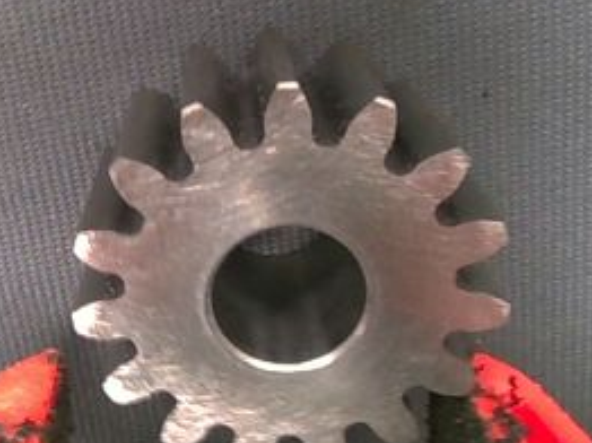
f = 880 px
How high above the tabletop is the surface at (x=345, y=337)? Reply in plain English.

The surface at (x=345, y=337) is 2.4 centimeters above the tabletop.

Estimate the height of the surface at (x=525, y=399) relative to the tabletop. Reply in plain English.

Measured up from the tabletop, the surface at (x=525, y=399) is at 2.7 centimeters.

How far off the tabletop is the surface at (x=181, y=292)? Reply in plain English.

Measured up from the tabletop, the surface at (x=181, y=292) is at 2.5 centimeters.

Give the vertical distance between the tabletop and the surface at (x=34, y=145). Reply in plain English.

The surface at (x=34, y=145) is 0.0 centimeters above the tabletop.

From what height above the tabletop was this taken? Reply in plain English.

The lens's height over the tabletop is 9.7 centimeters.

